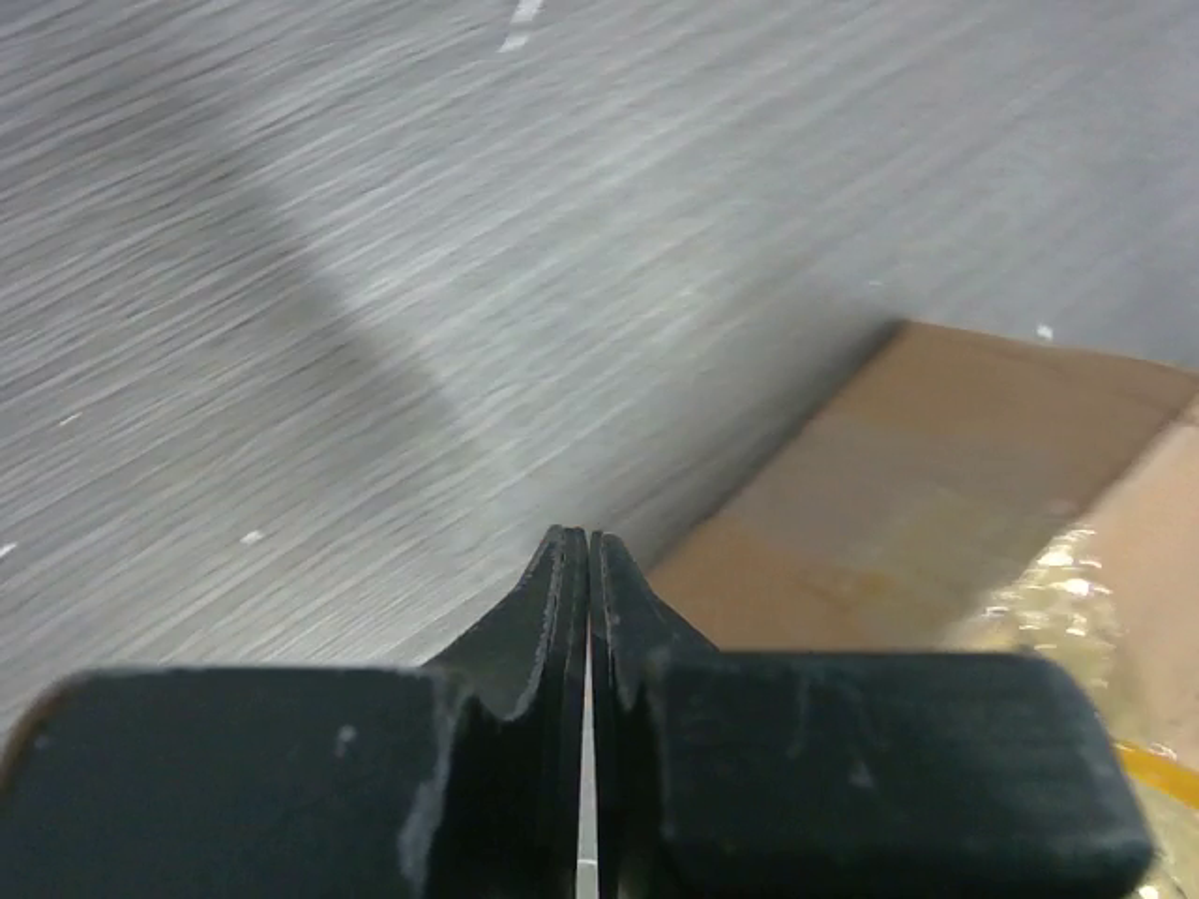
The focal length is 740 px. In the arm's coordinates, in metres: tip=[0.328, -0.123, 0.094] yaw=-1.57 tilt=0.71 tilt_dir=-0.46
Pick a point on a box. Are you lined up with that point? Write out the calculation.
Box: at (967, 448)
Where the gripper would land if it went straight down: (489, 450)
Offset right in the image ≈ 0.125 m
Offset up in the image ≈ 0.004 m
Image right, in the arm's axes = (cos(yaw), sin(yaw)) = (cos(-1.57), sin(-1.57)) = (0.001, -1.000)
Image up, in the arm's axes = (-sin(yaw), cos(yaw)) = (1.000, 0.001)
Move = offset right × image right + offset up × image up = 0.125 × (0.001, -1.000) + 0.004 × (1.000, 0.001) = (0.004, -0.125) m
New position = tip + move = (0.328, -0.123) + (0.004, -0.125) = (0.332, -0.248) m
Distance to move = √(0.004² + (-0.125)²) = 0.125 m
Lined up (within 0.02 m)? 0.125 ≥ 0.02, so no
